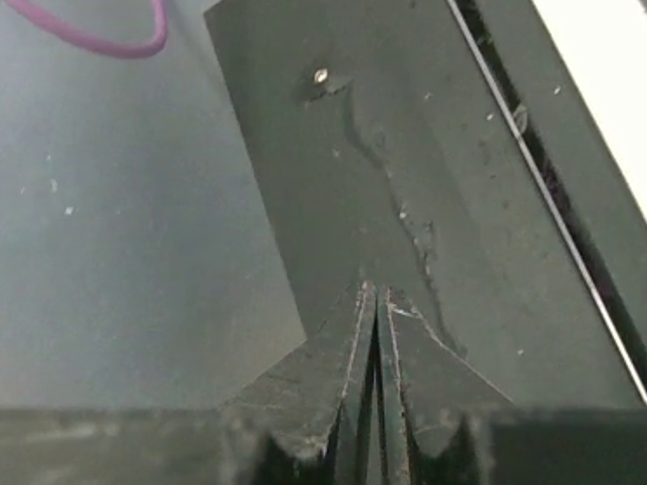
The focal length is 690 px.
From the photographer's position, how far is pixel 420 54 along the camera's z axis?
336 millimetres

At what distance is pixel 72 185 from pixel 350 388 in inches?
15.63

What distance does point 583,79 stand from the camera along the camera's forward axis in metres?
0.290

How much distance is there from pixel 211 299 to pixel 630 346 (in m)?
0.216

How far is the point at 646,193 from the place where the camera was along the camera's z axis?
270 mm

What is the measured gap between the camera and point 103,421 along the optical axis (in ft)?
0.113

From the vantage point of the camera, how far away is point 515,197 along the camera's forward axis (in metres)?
0.302

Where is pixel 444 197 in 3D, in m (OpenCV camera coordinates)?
(0.057, -0.021, 0.318)

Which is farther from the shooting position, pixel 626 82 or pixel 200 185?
pixel 200 185

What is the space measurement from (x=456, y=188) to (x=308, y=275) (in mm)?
88

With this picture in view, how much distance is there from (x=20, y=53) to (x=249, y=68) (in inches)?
8.34

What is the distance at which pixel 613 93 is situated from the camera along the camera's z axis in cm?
28.3

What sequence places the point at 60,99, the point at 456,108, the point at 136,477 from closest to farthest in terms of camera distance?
the point at 136,477
the point at 456,108
the point at 60,99

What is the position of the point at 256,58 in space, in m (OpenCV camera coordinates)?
(-0.037, -0.104, 0.388)

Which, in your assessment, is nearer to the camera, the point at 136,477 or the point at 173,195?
the point at 136,477

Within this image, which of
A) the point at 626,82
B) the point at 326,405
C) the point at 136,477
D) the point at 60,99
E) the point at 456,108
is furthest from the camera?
the point at 60,99

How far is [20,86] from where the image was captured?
49.6 cm

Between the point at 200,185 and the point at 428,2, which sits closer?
the point at 428,2

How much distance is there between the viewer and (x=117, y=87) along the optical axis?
446mm

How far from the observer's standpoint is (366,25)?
0.354 meters

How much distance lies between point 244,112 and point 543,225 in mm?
181

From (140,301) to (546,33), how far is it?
0.872ft

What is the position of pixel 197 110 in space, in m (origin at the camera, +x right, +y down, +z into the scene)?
(-0.073, -0.078, 0.409)
